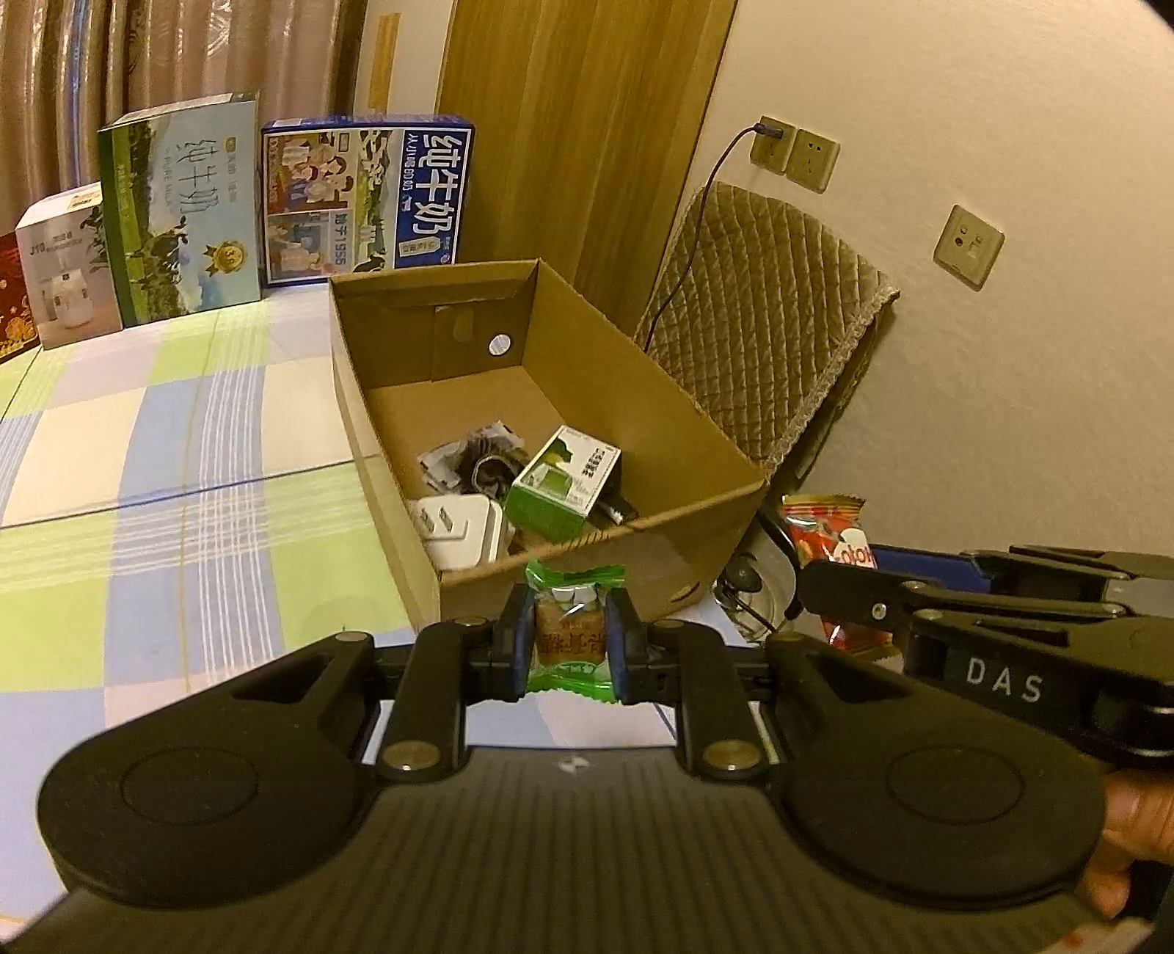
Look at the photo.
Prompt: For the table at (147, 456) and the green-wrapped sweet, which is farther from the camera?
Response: table

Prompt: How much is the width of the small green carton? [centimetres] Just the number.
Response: 5.6

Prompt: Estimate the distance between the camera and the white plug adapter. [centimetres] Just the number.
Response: 32.4

